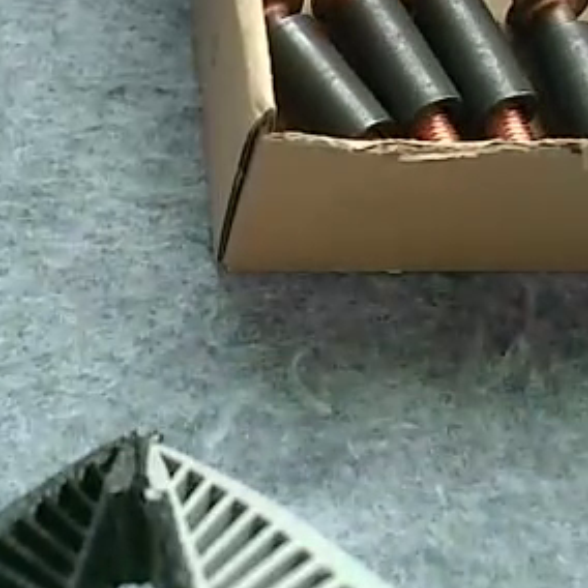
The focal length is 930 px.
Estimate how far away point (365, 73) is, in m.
0.217
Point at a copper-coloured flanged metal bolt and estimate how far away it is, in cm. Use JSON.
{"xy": [582, 85], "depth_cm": 21.5}
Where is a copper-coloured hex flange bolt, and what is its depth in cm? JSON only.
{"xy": [357, 3], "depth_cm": 22.1}
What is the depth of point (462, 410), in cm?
19.4
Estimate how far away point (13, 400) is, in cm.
18.5
